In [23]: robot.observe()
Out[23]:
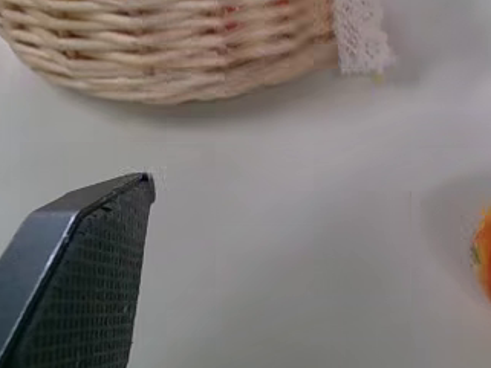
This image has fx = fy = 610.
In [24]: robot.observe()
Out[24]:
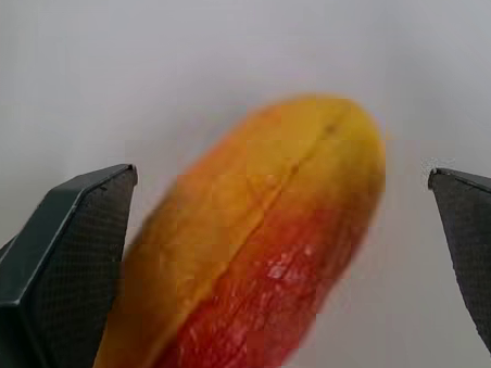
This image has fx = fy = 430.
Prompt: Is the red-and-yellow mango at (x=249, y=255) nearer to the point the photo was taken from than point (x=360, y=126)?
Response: Yes

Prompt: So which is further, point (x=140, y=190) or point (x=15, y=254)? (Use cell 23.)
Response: That would be point (x=140, y=190).

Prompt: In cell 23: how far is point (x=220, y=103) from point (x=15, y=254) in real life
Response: approx 21cm

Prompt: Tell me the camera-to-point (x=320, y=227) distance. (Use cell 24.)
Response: Roughly 9cm from the viewpoint.

